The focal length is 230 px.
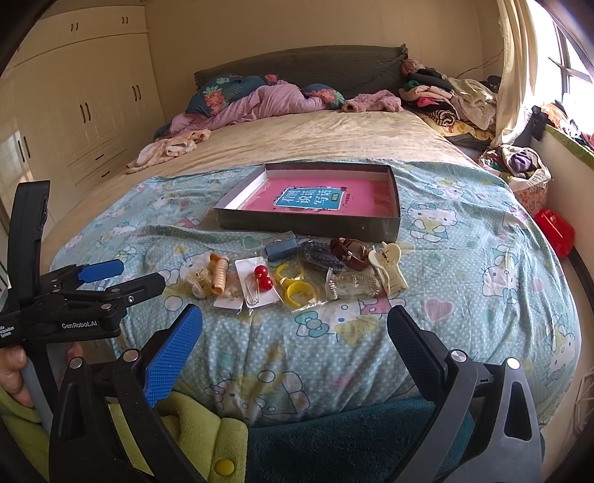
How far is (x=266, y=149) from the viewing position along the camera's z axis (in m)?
0.758

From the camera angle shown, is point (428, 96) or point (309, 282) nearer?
point (309, 282)

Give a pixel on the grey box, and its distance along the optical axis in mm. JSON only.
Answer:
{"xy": [308, 223], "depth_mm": 330}

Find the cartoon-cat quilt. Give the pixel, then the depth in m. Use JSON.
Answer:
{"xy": [464, 268], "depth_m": 0.246}

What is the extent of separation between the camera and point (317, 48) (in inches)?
62.08

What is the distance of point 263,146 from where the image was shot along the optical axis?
2.622 ft

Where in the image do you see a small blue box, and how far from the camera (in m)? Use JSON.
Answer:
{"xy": [281, 248], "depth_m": 0.302}

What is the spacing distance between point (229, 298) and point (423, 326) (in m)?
0.225

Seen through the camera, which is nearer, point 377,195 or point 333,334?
point 333,334

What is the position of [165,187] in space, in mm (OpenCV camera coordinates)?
(-417, -184, 631)

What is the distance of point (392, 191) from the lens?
15.40 inches

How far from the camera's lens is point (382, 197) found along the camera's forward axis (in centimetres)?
40.9

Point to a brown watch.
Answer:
(349, 250)

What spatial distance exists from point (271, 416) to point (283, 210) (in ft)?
1.072

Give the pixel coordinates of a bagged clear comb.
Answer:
(351, 285)

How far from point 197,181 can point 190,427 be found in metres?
0.611

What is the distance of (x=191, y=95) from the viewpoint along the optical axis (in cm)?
212.2

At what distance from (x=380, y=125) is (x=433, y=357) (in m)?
1.127

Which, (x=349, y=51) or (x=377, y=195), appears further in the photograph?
(x=349, y=51)

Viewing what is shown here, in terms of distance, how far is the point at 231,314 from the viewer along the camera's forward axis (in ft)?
0.845

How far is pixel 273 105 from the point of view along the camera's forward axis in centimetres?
139.2

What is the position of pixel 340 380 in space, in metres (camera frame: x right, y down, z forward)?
(0.045, 0.134, 0.193)
